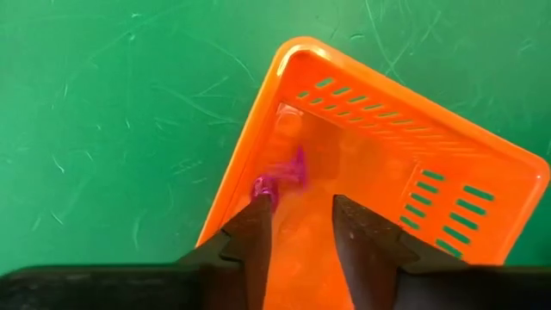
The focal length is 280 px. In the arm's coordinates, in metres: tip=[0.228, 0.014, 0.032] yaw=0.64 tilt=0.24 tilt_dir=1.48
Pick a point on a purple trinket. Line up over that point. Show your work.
Purple trinket: pixel (298, 171)
Spot straight below the gripper: (286, 182)
Gap right in the picture ≈ 0.006 m
Gap up in the picture ≈ 0.005 m
Picture right, in the arm's axes = (cos(yaw), sin(yaw)) = (cos(0.64), sin(0.64)) = (0.802, 0.597)
Picture up, in the arm's axes = (-sin(yaw), cos(yaw)) = (-0.597, 0.802)
Move = gap right × picture right + gap up × picture up = 0.006 × (0.802, 0.597) + 0.005 × (-0.597, 0.802) = (0.002, 0.008) m
New position = tip + move = (0.228, 0.014) + (0.002, 0.008) = (0.230, 0.022) m
Distance to move = √(0.002² + 0.008²) = 0.008 m
Lined up before moving (within 0.02 m)? 0.008 < 0.02, so yes
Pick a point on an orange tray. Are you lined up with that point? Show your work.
Orange tray: pixel (448, 159)
Spot straight below the gripper: (286, 182)
Gap right in the picture ≈ 0.072 m
Gap up in the picture ≈ 0.013 m
Picture right, in the arm's axes = (cos(yaw), sin(yaw)) = (cos(0.64), sin(0.64)) = (0.802, 0.597)
Picture up, in the arm's axes = (-sin(yaw), cos(yaw)) = (-0.597, 0.802)
Move = gap right × picture right + gap up × picture up = 0.072 × (0.802, 0.597) + 0.013 × (-0.597, 0.802) = (0.050, 0.053) m
New position = tip + move = (0.228, 0.014) + (0.050, 0.053) = (0.278, 0.067) m
Distance to move = √(0.050² + 0.053²) = 0.073 m
Lined up (within 0.02 m)? 0.073 ≥ 0.02, so no
